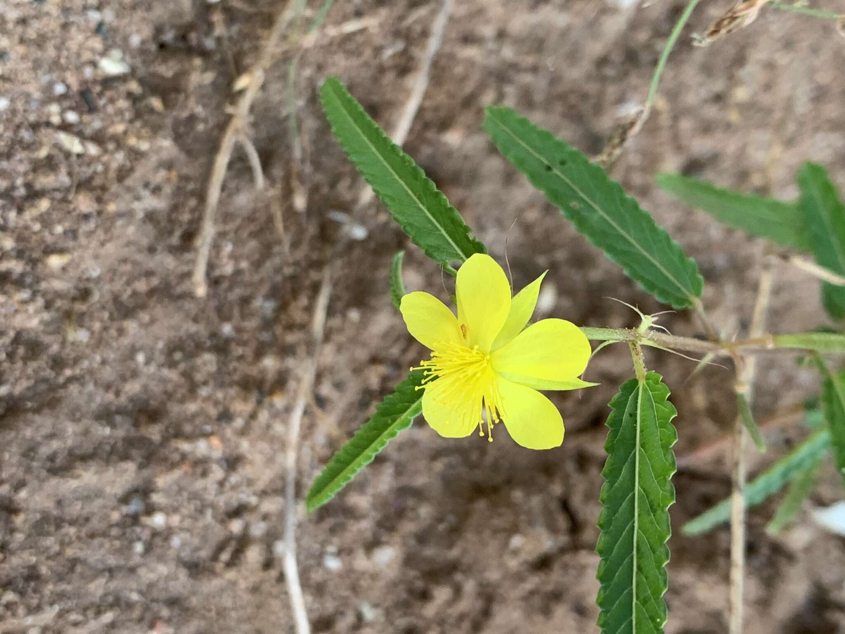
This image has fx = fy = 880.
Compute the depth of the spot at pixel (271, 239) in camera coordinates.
In this image, the depth of the spot at pixel (271, 239) is roughly 182 millimeters.
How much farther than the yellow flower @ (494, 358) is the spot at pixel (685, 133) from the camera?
Taking the yellow flower @ (494, 358) as the reference, the spot at pixel (685, 133) is farther away by 68 millimeters.
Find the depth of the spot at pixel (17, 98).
Relative to the camera, the spot at pixel (17, 98) sits at a depth of 157 millimeters.
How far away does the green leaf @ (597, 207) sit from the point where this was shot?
In camera coordinates, the green leaf @ (597, 207) has a depth of 152 millimeters.
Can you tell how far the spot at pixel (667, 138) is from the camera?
The camera is separated from the spot at pixel (667, 138) by 204 millimeters.
